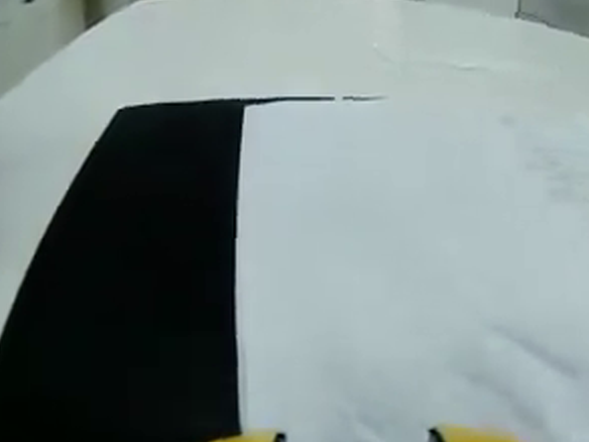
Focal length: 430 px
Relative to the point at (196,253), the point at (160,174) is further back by five centimetres.
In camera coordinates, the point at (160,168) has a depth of twenty-six centimetres.
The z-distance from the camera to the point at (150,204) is twenty-three centimetres.
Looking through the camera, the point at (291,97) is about thirty-five centimetres away.
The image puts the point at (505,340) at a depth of fifteen centimetres.
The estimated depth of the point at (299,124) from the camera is thirty centimetres.
